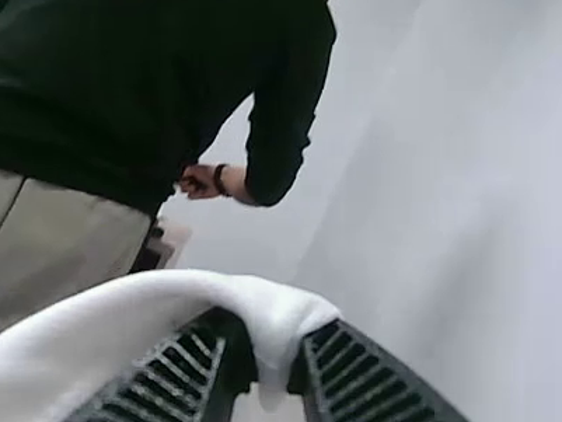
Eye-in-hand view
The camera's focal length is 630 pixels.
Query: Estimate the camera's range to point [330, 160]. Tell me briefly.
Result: It's 180.2 cm away.
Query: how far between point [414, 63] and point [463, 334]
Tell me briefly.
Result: Looks like 87.7 cm.
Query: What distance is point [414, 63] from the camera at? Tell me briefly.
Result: I'd say 170.6 cm.
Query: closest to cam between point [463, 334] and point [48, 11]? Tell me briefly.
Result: It's point [48, 11].
